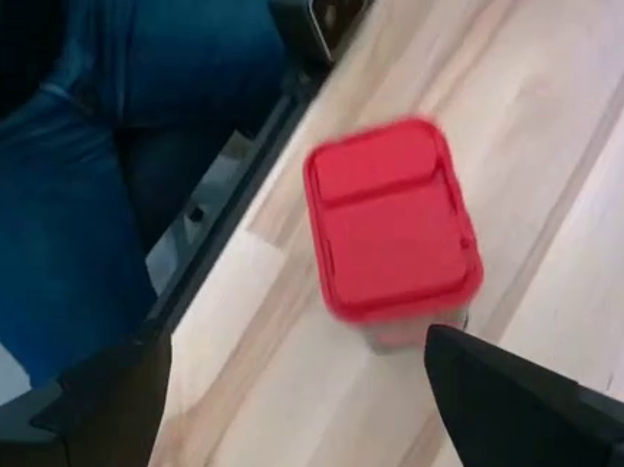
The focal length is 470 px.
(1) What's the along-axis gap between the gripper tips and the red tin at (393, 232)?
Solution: 0.041 metres or so.
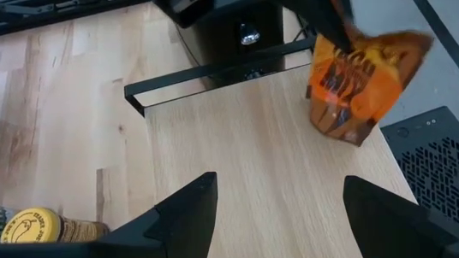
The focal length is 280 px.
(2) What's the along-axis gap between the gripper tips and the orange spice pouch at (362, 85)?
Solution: 0.084 metres or so.
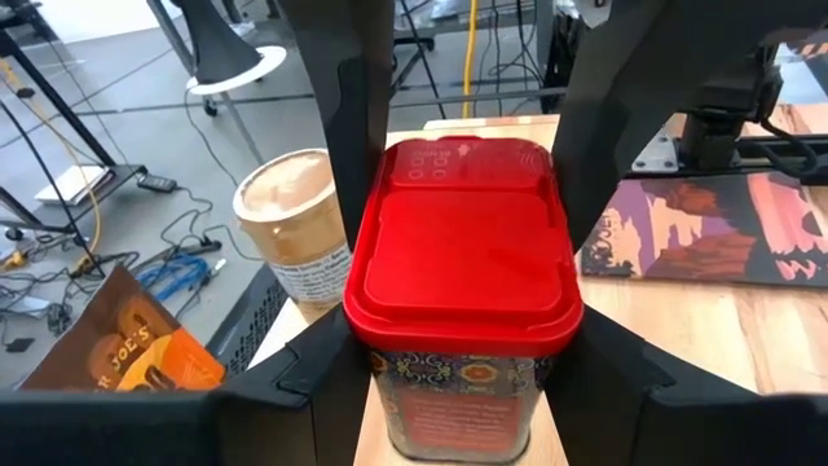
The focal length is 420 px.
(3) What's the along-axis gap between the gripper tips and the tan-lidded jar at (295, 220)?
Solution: 0.176 metres or so.
